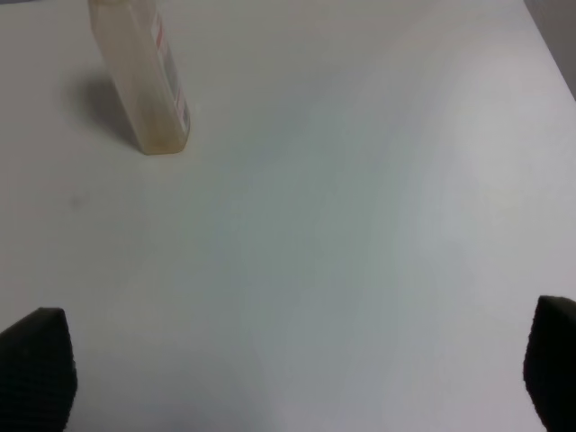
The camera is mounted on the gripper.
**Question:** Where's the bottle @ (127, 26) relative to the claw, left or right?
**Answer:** Left, as far as I can tell.

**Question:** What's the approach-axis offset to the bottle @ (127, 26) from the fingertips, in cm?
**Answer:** The bottle @ (127, 26) is 32.5 cm ahead.

